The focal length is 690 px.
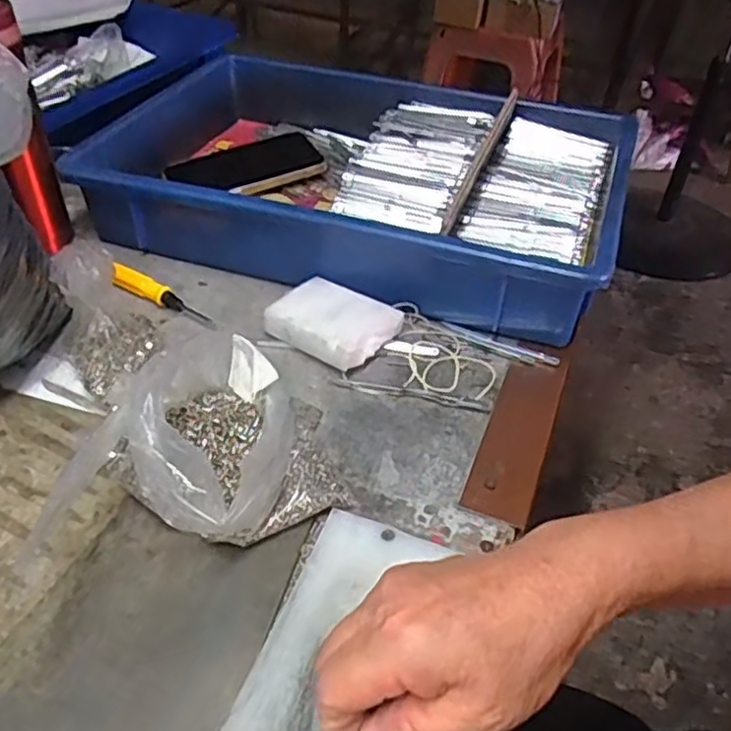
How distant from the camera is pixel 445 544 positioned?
37.9 cm

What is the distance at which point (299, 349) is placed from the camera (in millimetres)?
491

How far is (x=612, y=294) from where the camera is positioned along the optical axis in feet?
5.131

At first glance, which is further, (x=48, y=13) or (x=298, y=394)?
(x=48, y=13)

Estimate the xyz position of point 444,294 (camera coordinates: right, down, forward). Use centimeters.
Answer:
(5.8, -5.2, 50.5)

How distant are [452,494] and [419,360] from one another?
0.378 feet

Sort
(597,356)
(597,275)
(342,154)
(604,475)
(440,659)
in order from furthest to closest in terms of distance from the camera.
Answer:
1. (597,356)
2. (604,475)
3. (342,154)
4. (597,275)
5. (440,659)

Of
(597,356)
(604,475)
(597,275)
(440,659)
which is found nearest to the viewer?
(440,659)

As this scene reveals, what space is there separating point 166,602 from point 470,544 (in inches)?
6.40

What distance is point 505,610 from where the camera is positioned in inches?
9.76

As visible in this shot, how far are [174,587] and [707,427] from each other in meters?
1.207

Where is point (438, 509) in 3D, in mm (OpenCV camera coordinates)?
(42, 83, 398)

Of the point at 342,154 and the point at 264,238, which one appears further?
the point at 342,154

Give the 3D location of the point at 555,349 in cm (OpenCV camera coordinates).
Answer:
(13.5, -1.2, 49.4)

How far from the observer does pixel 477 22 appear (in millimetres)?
1484

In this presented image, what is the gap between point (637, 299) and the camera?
1571 millimetres

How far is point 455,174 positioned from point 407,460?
10.46 inches

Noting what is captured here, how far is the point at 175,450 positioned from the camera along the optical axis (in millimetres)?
359

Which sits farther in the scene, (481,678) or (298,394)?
(298,394)

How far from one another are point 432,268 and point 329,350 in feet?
0.308

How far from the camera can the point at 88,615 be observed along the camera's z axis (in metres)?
0.342

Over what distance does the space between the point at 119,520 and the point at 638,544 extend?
269 millimetres

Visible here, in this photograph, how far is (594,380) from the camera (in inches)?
54.76
